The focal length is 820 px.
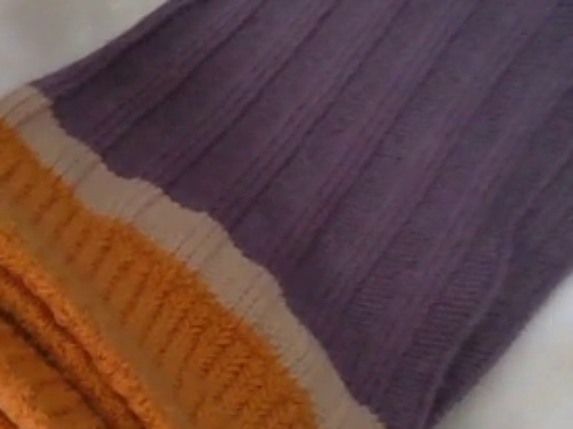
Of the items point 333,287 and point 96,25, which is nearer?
point 333,287

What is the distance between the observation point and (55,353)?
84mm

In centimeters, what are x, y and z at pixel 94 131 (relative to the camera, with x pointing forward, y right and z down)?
(15.2, -3.6, -1.6)

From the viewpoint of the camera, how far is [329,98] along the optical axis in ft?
0.523

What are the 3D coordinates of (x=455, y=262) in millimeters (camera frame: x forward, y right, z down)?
(151, 29, 9)

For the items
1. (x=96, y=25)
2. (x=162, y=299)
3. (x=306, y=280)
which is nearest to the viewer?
(x=162, y=299)

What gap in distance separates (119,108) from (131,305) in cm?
6.3

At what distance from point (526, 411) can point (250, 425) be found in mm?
65

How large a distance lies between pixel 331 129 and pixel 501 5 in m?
0.039

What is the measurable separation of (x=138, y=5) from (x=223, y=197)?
5.3 centimetres

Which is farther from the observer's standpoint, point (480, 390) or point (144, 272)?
point (480, 390)

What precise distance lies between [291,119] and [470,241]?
39 mm

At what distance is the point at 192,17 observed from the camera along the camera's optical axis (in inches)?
6.55

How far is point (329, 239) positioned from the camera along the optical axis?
151mm

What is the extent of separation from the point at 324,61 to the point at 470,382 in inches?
2.57

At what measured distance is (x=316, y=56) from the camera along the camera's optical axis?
162mm

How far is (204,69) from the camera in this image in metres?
0.162

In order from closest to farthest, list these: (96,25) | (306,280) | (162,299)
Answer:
(162,299) < (306,280) < (96,25)

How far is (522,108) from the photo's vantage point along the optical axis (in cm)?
15.9

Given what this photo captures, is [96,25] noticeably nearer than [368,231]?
No

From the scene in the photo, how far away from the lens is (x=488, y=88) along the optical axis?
16.0cm

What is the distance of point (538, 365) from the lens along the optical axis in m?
0.153

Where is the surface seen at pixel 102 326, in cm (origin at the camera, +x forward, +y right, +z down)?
(8.9, -2.0, 1.2)
